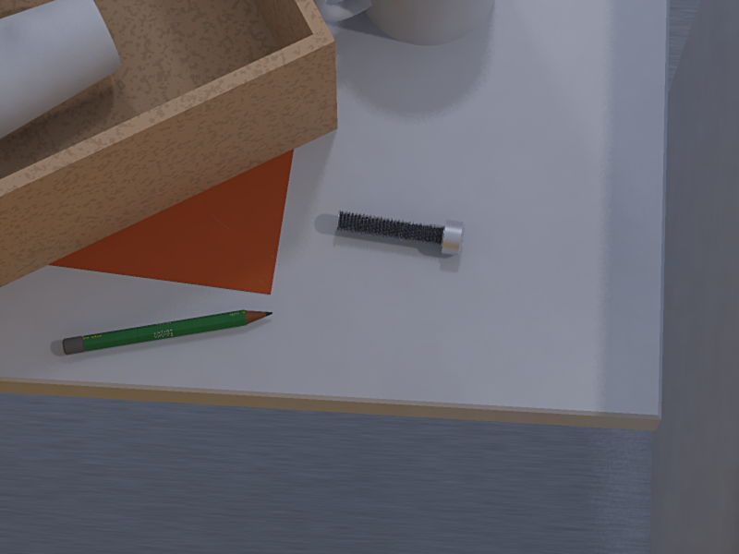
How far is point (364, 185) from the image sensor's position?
3.992 feet

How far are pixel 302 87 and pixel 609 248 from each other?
0.639ft

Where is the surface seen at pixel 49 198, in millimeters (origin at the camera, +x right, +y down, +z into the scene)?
(-163, -40, 1120)

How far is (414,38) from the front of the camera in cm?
123.4

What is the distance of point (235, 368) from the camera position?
1.19 metres

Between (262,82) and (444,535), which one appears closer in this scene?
(262,82)

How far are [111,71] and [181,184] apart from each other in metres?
0.07

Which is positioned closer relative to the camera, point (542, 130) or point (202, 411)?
point (542, 130)

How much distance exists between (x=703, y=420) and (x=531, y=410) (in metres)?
0.61

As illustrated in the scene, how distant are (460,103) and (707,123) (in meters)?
0.65

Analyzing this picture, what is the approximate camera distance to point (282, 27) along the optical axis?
119.5 cm

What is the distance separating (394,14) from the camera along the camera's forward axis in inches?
47.76

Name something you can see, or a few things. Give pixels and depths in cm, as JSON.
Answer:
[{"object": "bolt", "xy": [405, 230], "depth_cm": 119.5}]

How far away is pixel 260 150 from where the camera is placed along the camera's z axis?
47.29 inches

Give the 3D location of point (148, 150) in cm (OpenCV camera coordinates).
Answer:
(-11.3, -6.4, 112.5)

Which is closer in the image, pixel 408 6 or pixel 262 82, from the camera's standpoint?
pixel 262 82

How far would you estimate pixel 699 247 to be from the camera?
1839 millimetres

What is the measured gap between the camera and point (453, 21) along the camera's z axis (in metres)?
1.22
